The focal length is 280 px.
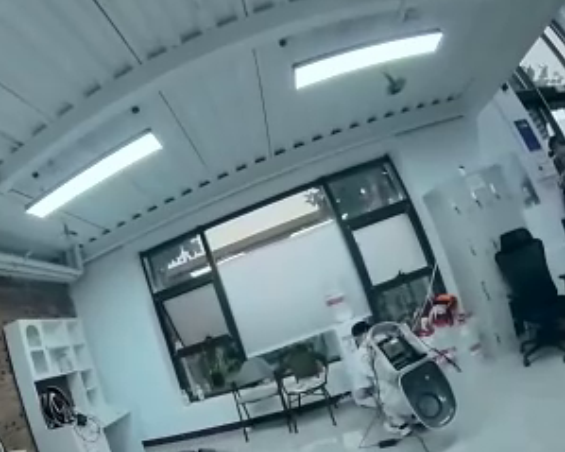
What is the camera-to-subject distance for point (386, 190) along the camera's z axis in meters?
3.76

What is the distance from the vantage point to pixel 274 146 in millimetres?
3332

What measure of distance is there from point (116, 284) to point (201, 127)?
2.28 metres

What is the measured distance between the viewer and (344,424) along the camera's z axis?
216.5cm

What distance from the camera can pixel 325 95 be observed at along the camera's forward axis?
9.297ft

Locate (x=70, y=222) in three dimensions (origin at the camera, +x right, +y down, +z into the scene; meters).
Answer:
(-2.325, -0.174, 2.701)

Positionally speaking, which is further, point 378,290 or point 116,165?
point 378,290

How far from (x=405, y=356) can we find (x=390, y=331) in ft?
0.71

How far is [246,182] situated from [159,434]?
10.791ft

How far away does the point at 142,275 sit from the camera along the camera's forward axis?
330.6 cm

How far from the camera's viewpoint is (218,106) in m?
2.39

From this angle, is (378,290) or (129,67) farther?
(378,290)

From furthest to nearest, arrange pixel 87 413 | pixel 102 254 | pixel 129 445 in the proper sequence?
pixel 102 254, pixel 129 445, pixel 87 413

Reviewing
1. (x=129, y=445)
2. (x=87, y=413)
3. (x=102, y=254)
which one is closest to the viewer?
(x=87, y=413)

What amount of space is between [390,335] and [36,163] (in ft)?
9.12

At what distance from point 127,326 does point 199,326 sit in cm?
95.2

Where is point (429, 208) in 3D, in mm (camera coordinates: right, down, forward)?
(1635, -239, 3289)

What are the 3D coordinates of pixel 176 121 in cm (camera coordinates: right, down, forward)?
(-82.3, -89.6, 231.3)

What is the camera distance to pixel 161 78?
64.38 inches

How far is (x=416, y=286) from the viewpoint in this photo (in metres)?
3.45

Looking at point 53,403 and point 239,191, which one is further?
point 239,191

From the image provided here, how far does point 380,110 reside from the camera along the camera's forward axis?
11.244 ft

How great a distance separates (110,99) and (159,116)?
57.0 cm
